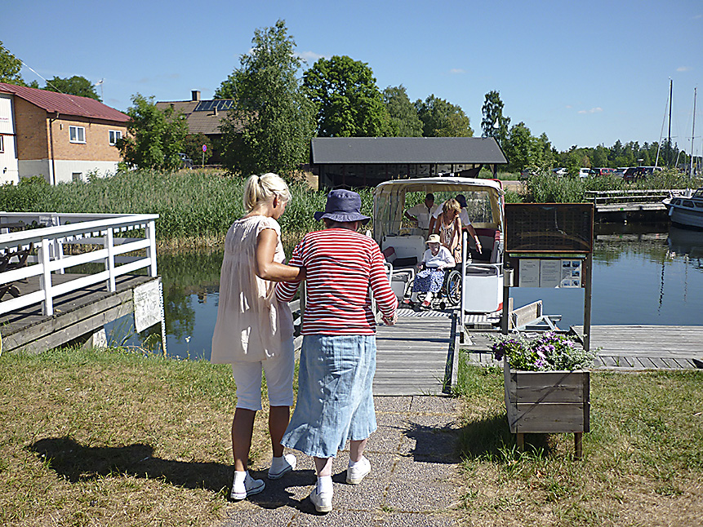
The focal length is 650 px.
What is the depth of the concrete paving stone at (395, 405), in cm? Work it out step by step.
Endpoints: (374, 402), (411, 402)
Physical size ~ 34.0 cm
Apparent size = 411 - 374 = 37 px
Distance from the camera = focal length * physical size / apparent size = 650 * 34.0 / 37 = 597.3 cm
